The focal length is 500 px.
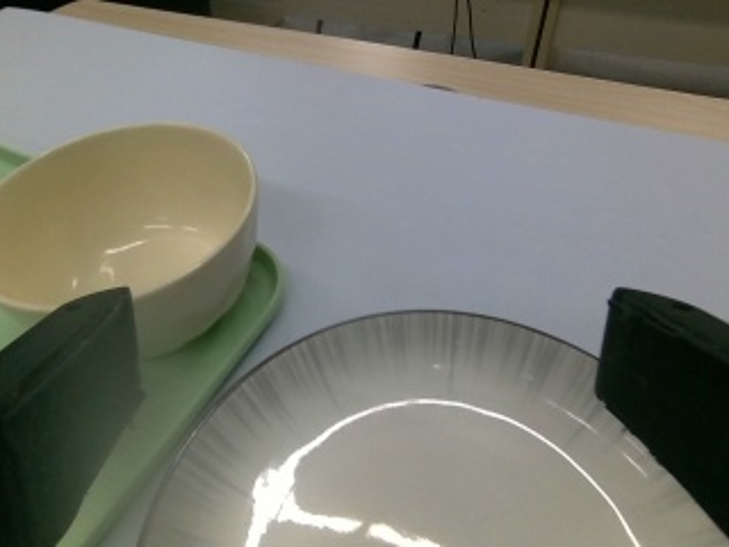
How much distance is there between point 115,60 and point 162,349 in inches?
14.60

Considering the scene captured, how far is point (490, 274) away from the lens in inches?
9.94

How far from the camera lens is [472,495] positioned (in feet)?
0.57

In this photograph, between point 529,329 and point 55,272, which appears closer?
point 529,329

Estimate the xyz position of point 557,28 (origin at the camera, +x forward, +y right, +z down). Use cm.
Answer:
(132.0, 49.5, -63.5)

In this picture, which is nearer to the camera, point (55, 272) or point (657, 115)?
point (55, 272)

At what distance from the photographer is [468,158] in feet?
1.05

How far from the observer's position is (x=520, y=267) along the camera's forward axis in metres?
0.26

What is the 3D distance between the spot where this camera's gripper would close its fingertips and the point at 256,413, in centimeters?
9.1

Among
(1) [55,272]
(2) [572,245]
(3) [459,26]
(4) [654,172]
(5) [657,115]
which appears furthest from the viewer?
(3) [459,26]

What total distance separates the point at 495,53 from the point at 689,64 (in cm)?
45.9

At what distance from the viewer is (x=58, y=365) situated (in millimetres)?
64

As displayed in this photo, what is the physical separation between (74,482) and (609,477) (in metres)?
0.17

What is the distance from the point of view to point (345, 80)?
400 millimetres

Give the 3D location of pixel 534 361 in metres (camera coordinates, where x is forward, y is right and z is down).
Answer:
(0.194, 0.064, 0.033)

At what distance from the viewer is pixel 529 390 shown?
7.62 inches

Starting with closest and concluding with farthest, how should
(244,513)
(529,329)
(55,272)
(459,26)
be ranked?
(244,513), (529,329), (55,272), (459,26)

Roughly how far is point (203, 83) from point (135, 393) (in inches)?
14.95

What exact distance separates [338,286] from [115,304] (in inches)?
6.82

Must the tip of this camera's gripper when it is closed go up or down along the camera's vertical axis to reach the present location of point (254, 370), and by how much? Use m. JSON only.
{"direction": "down", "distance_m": 0.030}

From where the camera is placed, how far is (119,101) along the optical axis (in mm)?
389

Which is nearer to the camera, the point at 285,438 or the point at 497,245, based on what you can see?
the point at 285,438

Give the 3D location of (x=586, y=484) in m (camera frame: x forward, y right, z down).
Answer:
(0.178, 0.077, 0.073)

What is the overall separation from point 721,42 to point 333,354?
4.677 ft

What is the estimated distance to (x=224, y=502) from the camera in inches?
6.43

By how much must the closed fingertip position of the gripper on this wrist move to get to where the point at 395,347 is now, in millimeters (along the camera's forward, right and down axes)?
(88, 13, 23)

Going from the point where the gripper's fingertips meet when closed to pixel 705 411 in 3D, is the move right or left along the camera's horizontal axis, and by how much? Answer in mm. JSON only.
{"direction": "right", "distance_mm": 49}
